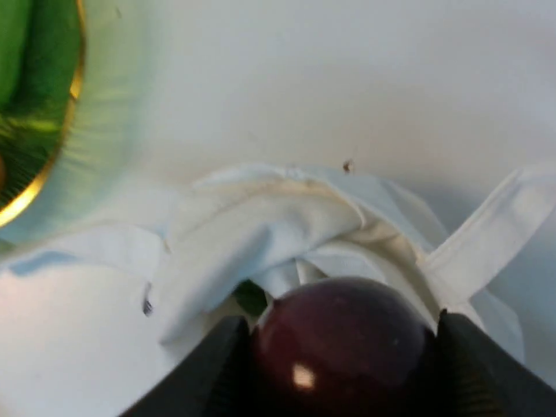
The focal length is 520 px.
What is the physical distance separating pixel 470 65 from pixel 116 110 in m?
0.229

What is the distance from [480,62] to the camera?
0.334 metres

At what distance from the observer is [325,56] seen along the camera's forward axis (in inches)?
13.31

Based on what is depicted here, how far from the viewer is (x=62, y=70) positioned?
32.5cm

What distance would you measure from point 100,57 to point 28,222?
0.113 m

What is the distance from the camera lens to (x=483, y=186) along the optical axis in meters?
0.328

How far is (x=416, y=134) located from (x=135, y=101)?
18.0cm

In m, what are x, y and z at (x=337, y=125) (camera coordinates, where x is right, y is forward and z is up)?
(0.038, 0.334, 0.053)

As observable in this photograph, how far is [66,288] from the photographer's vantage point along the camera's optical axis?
13.36 inches

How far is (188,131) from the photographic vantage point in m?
0.339

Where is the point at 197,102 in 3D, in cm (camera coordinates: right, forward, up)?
(-5.1, 34.0, 6.7)

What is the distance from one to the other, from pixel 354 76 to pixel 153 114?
0.131 m

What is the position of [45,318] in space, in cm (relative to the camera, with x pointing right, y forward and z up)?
(-14.4, 33.7, -6.9)

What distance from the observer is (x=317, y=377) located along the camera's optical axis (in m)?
0.091

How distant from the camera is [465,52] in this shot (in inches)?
13.18

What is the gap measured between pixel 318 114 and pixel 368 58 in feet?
0.162

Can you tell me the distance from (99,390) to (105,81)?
19.3cm

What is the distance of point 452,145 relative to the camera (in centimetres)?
33.1
